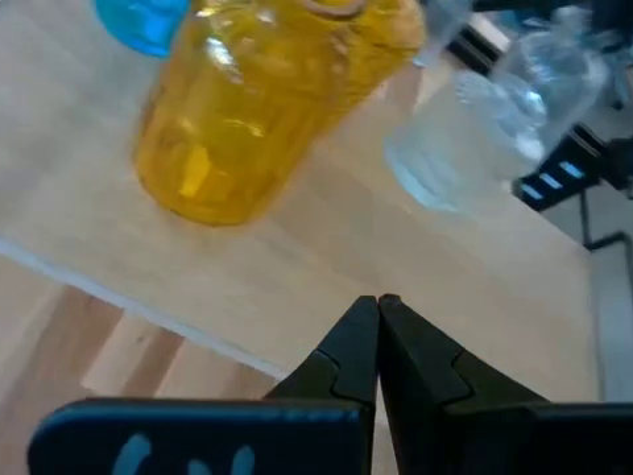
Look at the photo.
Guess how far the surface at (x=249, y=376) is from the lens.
approx. 324 mm

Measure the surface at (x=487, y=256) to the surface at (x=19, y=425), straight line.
approx. 303 mm

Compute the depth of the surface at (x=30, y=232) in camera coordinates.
approx. 162 mm

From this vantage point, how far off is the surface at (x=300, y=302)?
approx. 201 mm

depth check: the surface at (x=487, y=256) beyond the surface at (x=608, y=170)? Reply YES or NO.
NO

